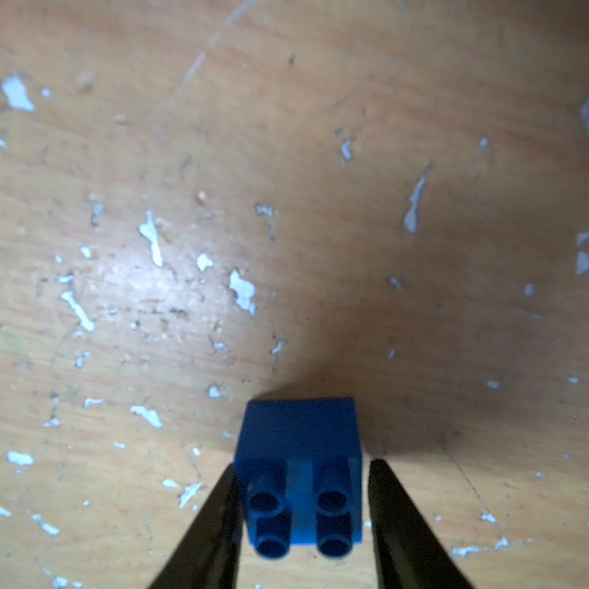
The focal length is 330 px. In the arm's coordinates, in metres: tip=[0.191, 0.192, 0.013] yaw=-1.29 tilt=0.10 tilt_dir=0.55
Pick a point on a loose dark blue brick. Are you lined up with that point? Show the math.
Loose dark blue brick: pixel (299, 459)
Spot straight below the gripper: (299, 481)
Error right in the image ≈ 0.001 m
Error up in the image ≈ 0.018 m
Image right, in the arm's axes = (cos(yaw), sin(yaw)) = (cos(-1.29), sin(-1.29)) = (0.277, -0.961)
Image up, in the arm's axes = (-sin(yaw), cos(yaw)) = (0.961, 0.277)
Move = error right × image right + error up × image up = 0.001 × (0.277, -0.961) + 0.018 × (0.961, 0.277) = (0.018, 0.004) m
New position = tip + move = (0.191, 0.192) + (0.018, 0.004) = (0.209, 0.196) m
Length of the move = √(0.018² + 0.004²) = 0.018 m
Lined up (within 0.02 m)? 0.018 < 0.02, so yes
